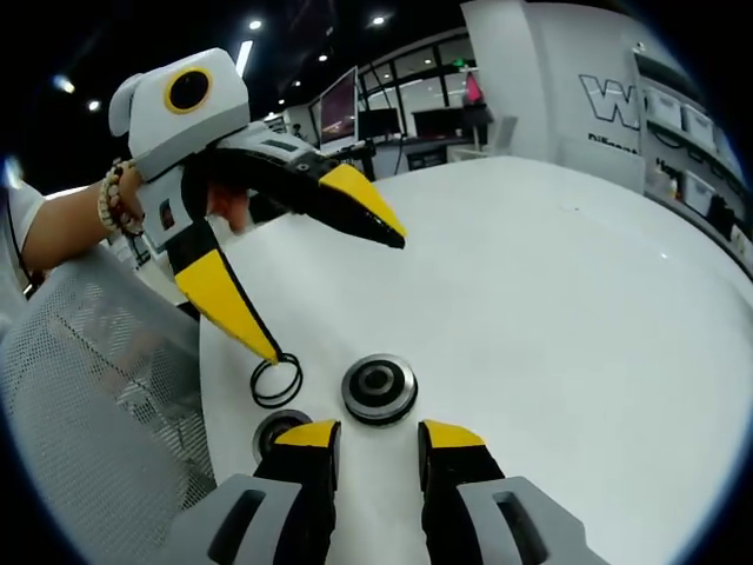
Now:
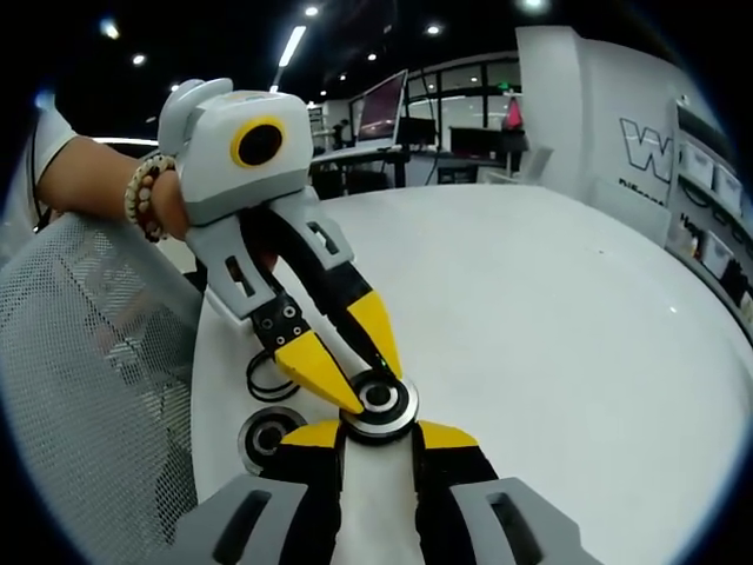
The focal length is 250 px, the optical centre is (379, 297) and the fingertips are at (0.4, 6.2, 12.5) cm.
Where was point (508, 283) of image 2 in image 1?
[486, 255]
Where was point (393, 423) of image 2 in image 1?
[392, 404]
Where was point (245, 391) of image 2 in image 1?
[251, 403]
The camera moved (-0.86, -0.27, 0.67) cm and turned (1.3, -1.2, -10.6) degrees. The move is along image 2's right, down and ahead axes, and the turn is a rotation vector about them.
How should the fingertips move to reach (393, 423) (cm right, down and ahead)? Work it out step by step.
Same point in image 1: (392, 404)
Lens distortion: too large to triangulate
Estimated depth ~ 10.8 cm
Right of the camera ~ 0.6 cm
Down from the camera ~ 6.0 cm
Offset = (right, down, depth) - fingertips = (0.6, 6.0, 10.8) - (0.4, 6.2, 12.5) = (0.2, -0.2, -1.7) cm
Would the fingertips close on that exact spot? yes
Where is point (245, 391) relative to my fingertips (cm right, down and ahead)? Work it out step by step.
Same point in image 1: (251, 403)
Lens distortion: too large to triangulate
Estimated depth ~ 14.0 cm
Right of the camera ~ -8.9 cm
Down from the camera ~ 6.2 cm
Offset = (right, down, depth) - fingertips = (-8.9, 6.2, 14.0) - (0.4, 6.2, 12.5) = (-9.3, 0.0, 1.5) cm
Would the fingertips close on that exact spot? no
